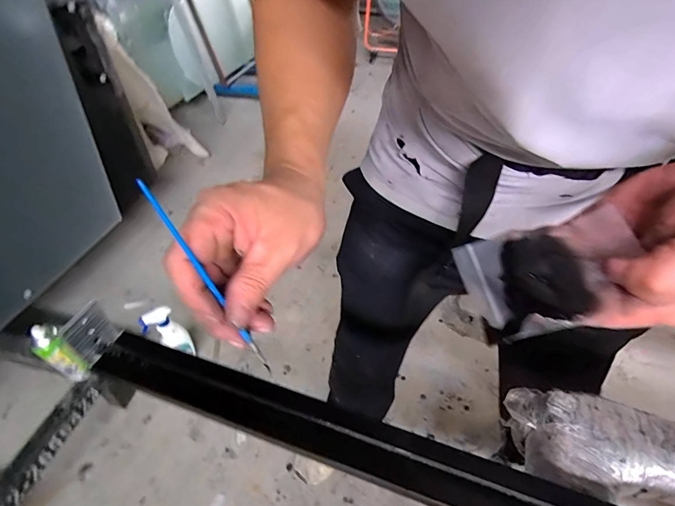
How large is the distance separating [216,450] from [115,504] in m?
0.255

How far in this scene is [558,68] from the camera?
0.737ft

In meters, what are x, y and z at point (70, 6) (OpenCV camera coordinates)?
(-0.836, -0.771, 1.158)

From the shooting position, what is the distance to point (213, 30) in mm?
2290

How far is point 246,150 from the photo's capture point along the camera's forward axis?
6.803 ft

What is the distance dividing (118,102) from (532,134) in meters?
1.663

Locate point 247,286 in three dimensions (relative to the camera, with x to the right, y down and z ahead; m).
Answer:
(-0.057, 0.021, 0.237)

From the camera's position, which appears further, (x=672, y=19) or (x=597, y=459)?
(x=597, y=459)

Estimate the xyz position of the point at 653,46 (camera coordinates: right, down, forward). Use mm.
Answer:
(169, -111, 199)

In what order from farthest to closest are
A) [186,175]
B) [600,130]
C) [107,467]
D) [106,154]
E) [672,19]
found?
[186,175], [106,154], [107,467], [600,130], [672,19]

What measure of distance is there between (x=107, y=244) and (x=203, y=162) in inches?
34.95

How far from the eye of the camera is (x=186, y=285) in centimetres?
22.0

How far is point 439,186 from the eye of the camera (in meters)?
0.434

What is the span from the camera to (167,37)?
6.526 feet

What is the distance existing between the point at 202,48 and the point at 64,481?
222.1 cm

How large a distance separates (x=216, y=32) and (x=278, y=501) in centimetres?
250.7

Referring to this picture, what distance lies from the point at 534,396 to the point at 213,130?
223.4 centimetres

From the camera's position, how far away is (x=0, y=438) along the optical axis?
1033mm

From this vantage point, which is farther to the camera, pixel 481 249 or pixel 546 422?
pixel 546 422

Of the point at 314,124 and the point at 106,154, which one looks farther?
the point at 106,154

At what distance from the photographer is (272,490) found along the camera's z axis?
0.943 meters

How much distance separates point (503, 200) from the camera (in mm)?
388

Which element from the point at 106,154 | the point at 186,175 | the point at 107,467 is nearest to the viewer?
the point at 107,467
